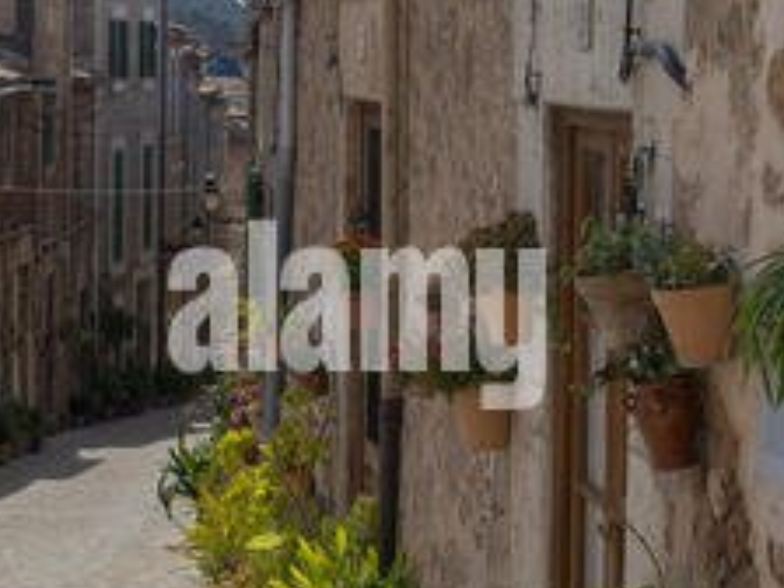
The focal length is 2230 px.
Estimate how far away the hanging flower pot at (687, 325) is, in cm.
459.0
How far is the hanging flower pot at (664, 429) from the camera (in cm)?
483.2
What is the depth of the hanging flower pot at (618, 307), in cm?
494.9
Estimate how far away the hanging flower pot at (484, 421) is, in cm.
690.0
